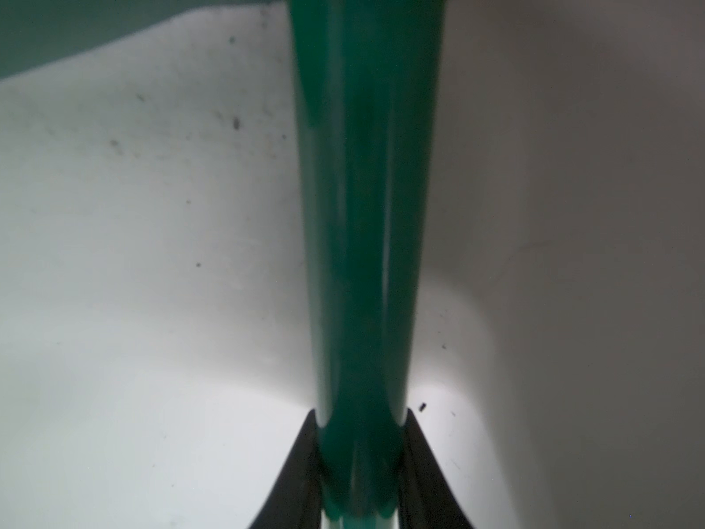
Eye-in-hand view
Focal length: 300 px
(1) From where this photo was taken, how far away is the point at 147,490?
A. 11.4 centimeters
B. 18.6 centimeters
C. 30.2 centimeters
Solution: A
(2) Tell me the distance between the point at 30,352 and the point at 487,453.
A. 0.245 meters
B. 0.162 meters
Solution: B
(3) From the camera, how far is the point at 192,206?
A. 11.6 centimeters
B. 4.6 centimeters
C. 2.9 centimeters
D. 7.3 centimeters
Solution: D
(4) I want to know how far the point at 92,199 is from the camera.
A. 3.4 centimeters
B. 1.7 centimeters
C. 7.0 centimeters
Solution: C
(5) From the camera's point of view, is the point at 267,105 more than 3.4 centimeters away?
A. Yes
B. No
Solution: A
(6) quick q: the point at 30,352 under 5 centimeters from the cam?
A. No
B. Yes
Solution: A
